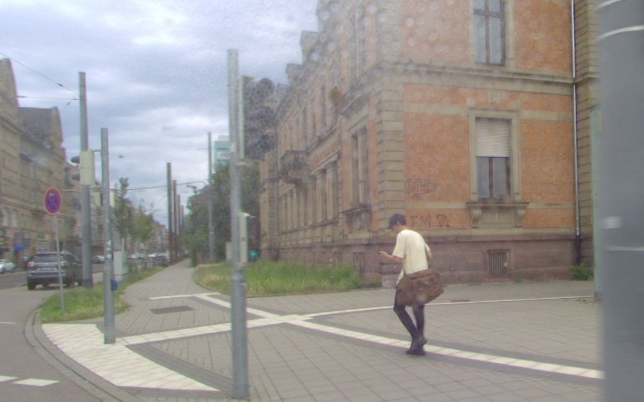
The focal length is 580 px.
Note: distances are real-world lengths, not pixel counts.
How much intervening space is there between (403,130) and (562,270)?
703 cm

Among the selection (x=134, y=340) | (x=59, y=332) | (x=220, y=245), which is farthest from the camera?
(x=220, y=245)

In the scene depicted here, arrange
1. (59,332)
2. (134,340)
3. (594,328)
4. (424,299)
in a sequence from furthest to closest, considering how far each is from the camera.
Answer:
(59,332), (134,340), (594,328), (424,299)

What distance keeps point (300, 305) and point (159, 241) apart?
4790cm

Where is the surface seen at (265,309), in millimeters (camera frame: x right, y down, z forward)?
(-1208, 2319, 13027)

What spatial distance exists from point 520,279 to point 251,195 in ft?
141

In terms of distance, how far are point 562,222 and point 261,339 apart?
13.2m

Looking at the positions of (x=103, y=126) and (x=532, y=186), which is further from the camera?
(x=532, y=186)

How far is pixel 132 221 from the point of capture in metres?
42.5

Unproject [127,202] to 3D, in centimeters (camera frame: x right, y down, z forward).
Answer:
(-1117, 15, 3606)

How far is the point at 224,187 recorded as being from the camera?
199ft

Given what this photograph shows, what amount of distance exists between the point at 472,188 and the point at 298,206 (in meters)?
21.1

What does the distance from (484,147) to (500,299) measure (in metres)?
6.13

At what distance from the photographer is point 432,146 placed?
18023 millimetres

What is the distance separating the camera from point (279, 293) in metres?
16.6

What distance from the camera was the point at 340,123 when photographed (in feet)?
75.8

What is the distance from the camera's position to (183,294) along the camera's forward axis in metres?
18.5

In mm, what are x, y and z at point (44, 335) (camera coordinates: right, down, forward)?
(-5031, 2400, 11384)

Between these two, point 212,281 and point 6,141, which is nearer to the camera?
point 212,281

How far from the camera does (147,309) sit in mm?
14739

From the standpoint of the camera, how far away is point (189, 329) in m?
10.8

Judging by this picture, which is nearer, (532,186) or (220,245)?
(532,186)

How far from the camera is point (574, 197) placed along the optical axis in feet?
62.2
